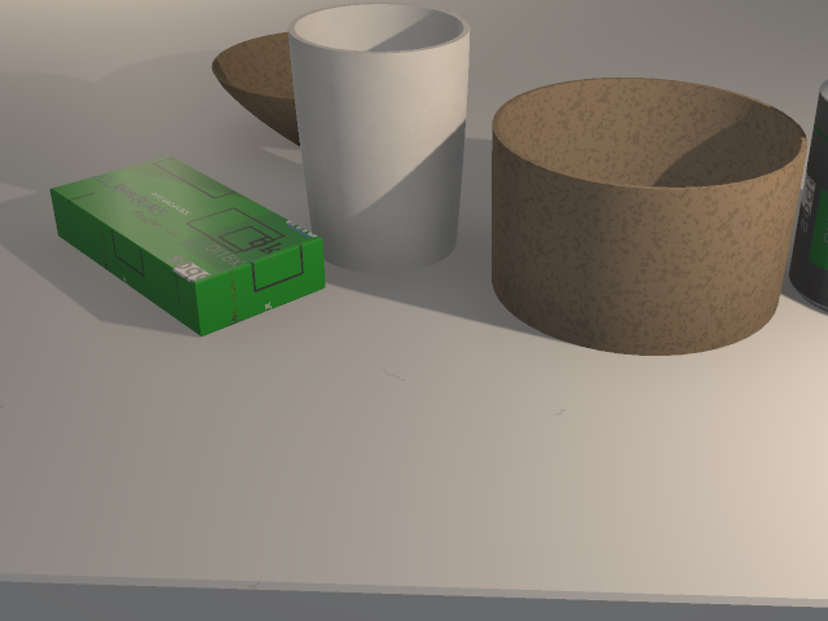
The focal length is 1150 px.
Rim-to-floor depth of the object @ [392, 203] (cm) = 11.7
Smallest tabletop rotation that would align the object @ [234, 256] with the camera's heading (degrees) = 40
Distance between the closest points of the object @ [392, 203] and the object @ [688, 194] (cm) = 2.0
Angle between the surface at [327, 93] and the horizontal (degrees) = 88
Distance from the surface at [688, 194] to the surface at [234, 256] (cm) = 21.9
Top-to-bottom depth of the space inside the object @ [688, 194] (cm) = 8.3
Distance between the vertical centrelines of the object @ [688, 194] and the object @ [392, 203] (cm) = 14.1
